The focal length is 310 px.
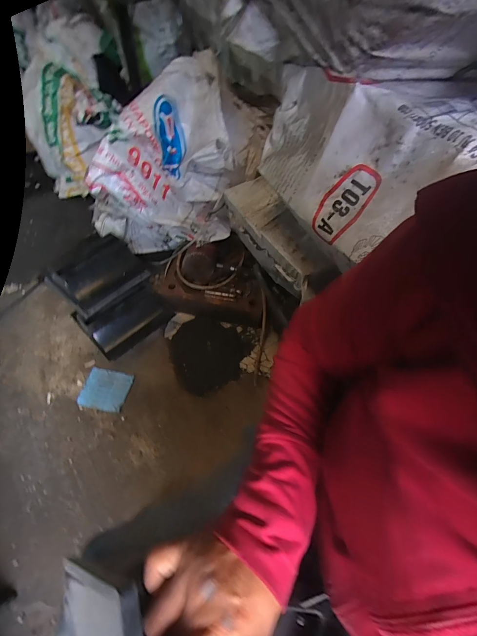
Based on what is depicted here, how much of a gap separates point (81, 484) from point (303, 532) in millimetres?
741

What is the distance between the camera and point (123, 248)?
99.5 cm

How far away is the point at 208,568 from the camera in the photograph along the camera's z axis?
0.737ft

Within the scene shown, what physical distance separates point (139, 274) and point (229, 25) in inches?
25.86

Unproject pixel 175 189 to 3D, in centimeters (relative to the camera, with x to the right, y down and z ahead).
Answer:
(-19.0, -38.4, 91.8)

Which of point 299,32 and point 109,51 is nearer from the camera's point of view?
point 299,32

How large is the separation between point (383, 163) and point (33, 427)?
1052 mm

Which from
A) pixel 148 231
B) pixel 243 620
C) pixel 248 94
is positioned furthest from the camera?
pixel 148 231

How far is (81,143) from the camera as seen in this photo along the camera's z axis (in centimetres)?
141.5

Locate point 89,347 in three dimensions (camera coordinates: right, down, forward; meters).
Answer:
(-0.485, 0.096, 0.999)

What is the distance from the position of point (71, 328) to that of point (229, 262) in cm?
59.5

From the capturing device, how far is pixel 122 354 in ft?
3.081

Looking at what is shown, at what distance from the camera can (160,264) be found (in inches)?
45.64

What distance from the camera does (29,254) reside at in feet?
4.558

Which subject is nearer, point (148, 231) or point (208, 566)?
point (208, 566)

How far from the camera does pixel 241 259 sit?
3.668 feet

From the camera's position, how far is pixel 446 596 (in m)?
0.172

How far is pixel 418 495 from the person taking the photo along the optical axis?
19.4cm

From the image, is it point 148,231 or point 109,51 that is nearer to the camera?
point 148,231

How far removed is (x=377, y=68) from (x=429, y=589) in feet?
2.071

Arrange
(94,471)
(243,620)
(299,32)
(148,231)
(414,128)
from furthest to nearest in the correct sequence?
(148,231)
(94,471)
(299,32)
(414,128)
(243,620)

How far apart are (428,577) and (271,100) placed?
3.961 feet

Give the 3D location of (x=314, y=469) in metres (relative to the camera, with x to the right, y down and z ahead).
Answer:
(0.073, 0.146, 0.293)
